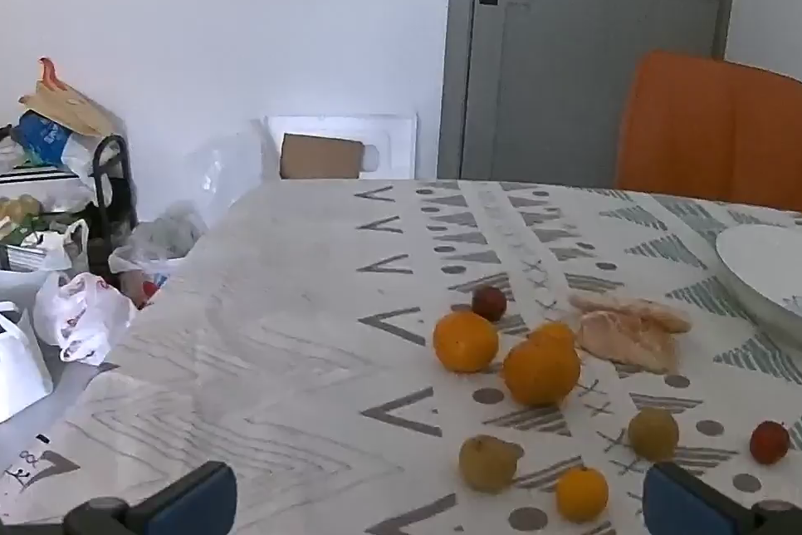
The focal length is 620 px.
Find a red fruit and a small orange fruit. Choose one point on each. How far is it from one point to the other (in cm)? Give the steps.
Red fruit: at (770, 442), depth: about 31.0 cm
Small orange fruit: at (465, 341), depth: about 36.2 cm
Difference across the image: about 18.1 cm
Depth difference = 36.2 - 31.0 = 5.2 cm
Straight-line distance = sqrt(difference across the image^2 + depth difference^2) = sqrt(18.1^2 + 5.2^2) = 18.8 cm
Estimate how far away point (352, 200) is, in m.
0.612
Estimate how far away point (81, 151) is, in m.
1.536
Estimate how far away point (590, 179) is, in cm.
192.0
